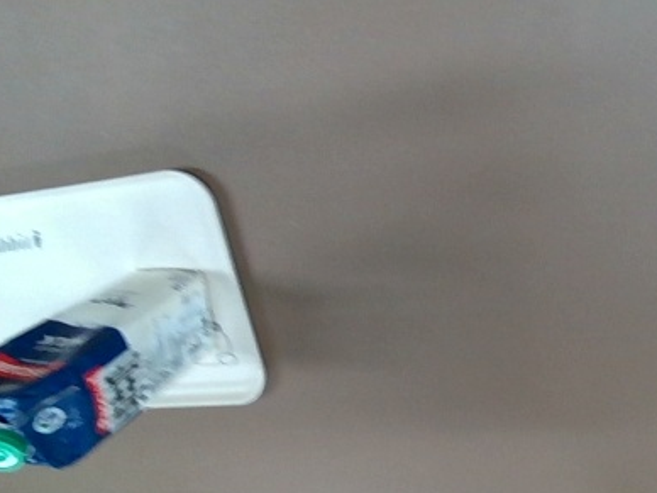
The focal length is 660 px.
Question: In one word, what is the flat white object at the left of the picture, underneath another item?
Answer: Tray

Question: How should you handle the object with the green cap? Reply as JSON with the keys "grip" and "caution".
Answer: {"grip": "hold it gently but firmly around the sides of its body", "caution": "avoid squeezing hard, as it could dent or leak"}

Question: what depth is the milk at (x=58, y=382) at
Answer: 0.430 metres

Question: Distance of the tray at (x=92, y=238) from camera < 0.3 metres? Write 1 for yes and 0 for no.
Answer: 0

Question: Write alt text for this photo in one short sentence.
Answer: A blue and white carton with a green cap lies on a white tray on a plain greyish-brown surface.

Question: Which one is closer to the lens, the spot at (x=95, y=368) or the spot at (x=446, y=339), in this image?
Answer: the spot at (x=95, y=368)

